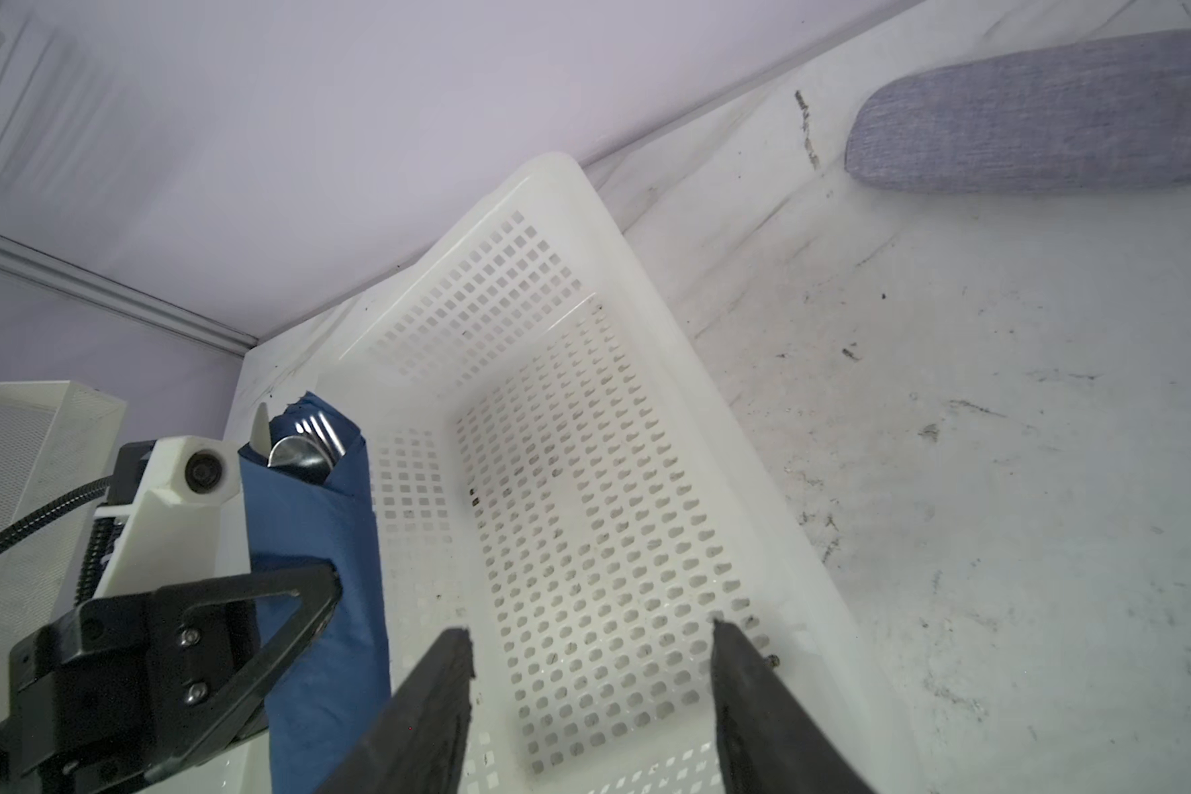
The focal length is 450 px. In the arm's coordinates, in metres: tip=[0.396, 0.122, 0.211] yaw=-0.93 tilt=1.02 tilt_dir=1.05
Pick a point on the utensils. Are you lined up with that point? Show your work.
Utensils: at (303, 443)
Going straight down, the gripper lands at: (773, 622)
Offset right in the picture ≈ -0.171 m
Offset up in the picture ≈ 0.077 m
Picture right, in the arm's axes = (cos(yaw), sin(yaw)) = (cos(-0.93), sin(-0.93)) = (0.598, -0.802)
Picture up, in the arm's axes = (-sin(yaw), cos(yaw)) = (0.802, 0.598)
Move = offset right × picture right + offset up × picture up = -0.171 × (0.598, -0.802) + 0.077 × (0.802, 0.598) = (-0.041, 0.183) m
New position = tip + move = (0.396, 0.122) + (-0.041, 0.183) = (0.355, 0.305) m
Length of the move = √((-0.041)² + 0.183²) = 0.188 m
Lined up (within 0.02 m)? 0.188 ≥ 0.02, so no
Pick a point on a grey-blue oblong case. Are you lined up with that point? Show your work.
Grey-blue oblong case: at (1042, 118)
Going straight down, the gripper lands at: (773, 622)
Offset right in the picture ≈ 0.168 m
Offset up in the picture ≈ 0.207 m
Picture right, in the arm's axes = (cos(yaw), sin(yaw)) = (cos(-0.93), sin(-0.93)) = (0.598, -0.802)
Picture up, in the arm's axes = (-sin(yaw), cos(yaw)) = (0.802, 0.598)
Move = offset right × picture right + offset up × picture up = 0.168 × (0.598, -0.802) + 0.207 × (0.802, 0.598) = (0.266, -0.011) m
New position = tip + move = (0.396, 0.122) + (0.266, -0.011) = (0.662, 0.111) m
Length of the move = √(0.266² + (-0.011)²) = 0.266 m
Lined up (within 0.02 m)? 0.266 ≥ 0.02, so no
